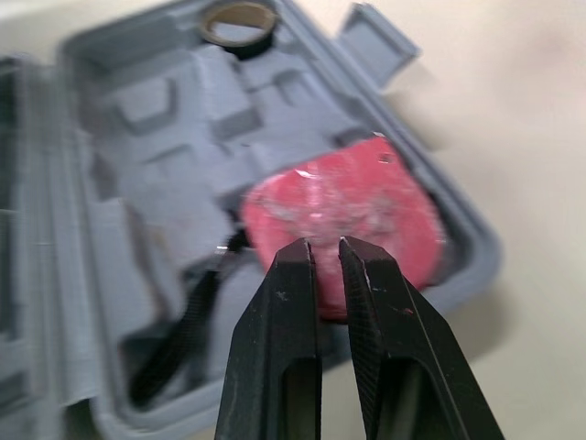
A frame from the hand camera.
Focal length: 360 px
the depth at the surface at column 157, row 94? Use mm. 167 millimeters
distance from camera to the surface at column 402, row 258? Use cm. 10.2 centimeters
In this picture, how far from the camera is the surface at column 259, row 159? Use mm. 135 millimeters
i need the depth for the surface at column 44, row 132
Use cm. 15.0 centimeters
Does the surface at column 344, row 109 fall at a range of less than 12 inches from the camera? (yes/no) yes
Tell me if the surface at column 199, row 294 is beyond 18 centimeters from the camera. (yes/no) no
